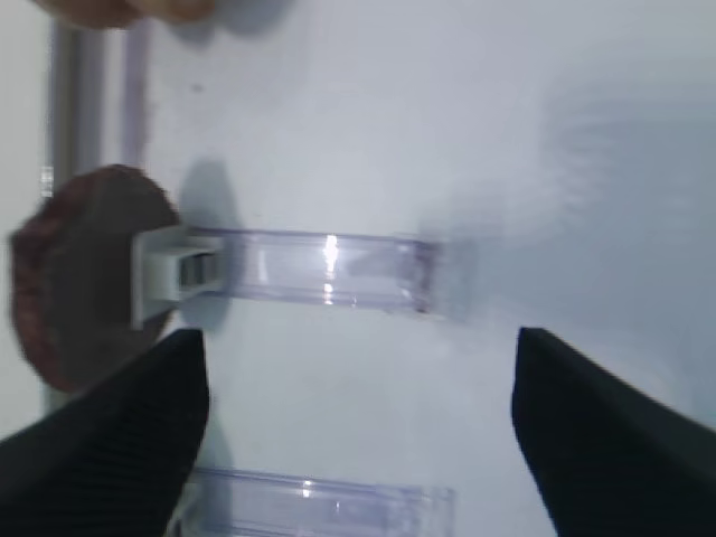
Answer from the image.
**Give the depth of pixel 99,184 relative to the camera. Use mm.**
202

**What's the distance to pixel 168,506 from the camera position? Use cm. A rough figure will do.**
10

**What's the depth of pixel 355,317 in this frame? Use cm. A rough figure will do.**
26

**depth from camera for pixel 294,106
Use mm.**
251

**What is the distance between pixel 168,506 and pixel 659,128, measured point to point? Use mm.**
220

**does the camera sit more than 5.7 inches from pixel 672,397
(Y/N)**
Y

